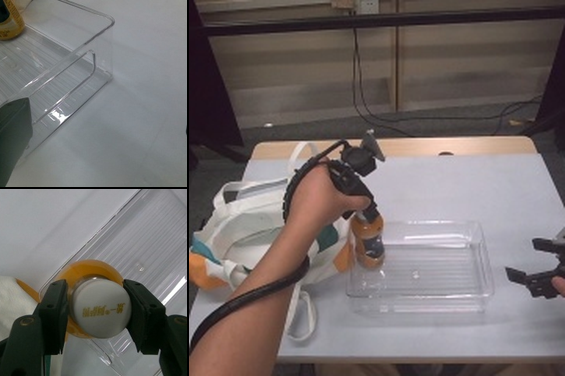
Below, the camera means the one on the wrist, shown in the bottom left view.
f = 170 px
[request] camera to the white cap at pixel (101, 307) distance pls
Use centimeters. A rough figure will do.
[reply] Maybe 9cm.
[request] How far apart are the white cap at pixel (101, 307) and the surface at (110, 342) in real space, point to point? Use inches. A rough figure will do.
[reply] Close to 7in.
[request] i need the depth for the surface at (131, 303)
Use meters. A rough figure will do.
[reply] The camera is 0.09m from the surface at (131, 303).
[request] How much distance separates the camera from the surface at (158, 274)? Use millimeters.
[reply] Depth: 274mm.
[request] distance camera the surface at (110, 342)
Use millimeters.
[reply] Its depth is about 261mm.
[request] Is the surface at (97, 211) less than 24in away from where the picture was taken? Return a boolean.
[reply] true
